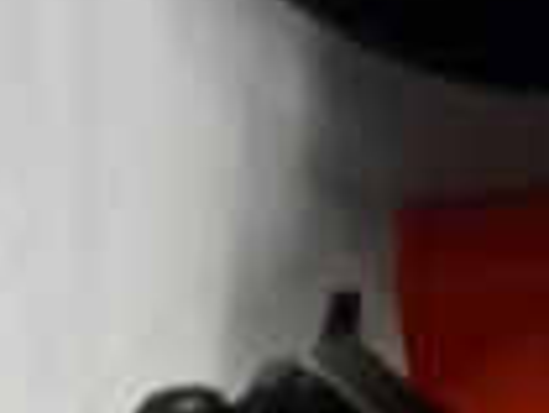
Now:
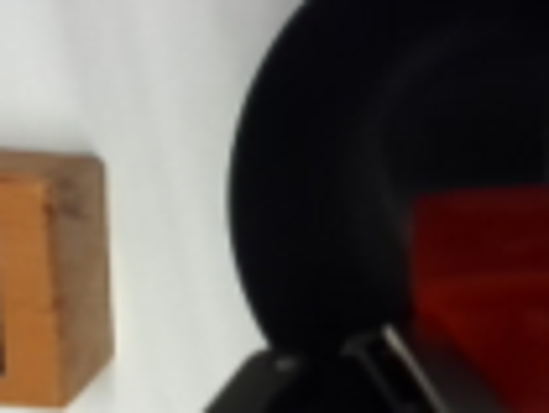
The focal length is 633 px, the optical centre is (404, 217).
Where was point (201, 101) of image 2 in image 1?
out of view
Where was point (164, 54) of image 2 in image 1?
out of view
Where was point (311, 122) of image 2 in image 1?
out of view
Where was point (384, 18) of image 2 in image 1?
out of view
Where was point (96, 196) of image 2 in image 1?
out of view
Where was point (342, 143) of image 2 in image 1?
out of view
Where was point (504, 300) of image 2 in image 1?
moved
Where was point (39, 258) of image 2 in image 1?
out of view
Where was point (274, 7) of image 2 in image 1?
out of view
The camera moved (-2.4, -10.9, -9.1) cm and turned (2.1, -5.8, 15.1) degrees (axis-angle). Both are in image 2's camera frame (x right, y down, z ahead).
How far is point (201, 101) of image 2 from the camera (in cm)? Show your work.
Match in image 1: out of view, so can't triangulate
Estimated depth ≈ 23.7 cm
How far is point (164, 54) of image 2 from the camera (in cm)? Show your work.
Match in image 1: out of view, so can't triangulate
Estimated depth ≈ 23.4 cm
